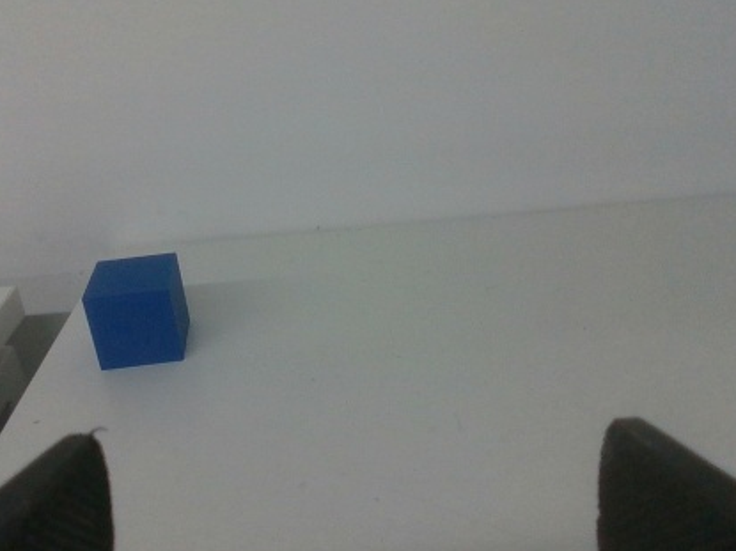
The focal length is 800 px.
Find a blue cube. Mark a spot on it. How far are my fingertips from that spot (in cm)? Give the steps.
Where the fingertips would meet: pixel (354, 489), depth ~ 11.9 cm
Blue cube: pixel (133, 294), depth ~ 46.3 cm
Ahead = object depth - fingertip depth = 46.3 - 11.9 = 34.4 cm
Right of the fingertips ~ -11.5 cm
Down from the fingertips ~ -2.3 cm
Total distance = sqrt(ahead**2 + right**2 + down**2) = sqrt(34.4**2 + (-11.5)**2 + (-2.3)**2) = 36.3 cm
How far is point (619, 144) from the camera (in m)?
0.611
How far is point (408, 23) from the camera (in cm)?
56.9
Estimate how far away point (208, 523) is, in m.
0.367
